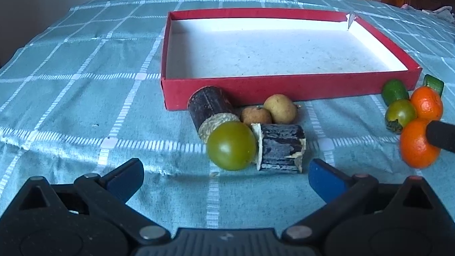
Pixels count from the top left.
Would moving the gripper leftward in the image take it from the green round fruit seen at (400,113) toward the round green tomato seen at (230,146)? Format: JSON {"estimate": "yes"}
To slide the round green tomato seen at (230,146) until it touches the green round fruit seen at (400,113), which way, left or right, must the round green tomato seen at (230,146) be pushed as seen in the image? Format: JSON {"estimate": "right"}
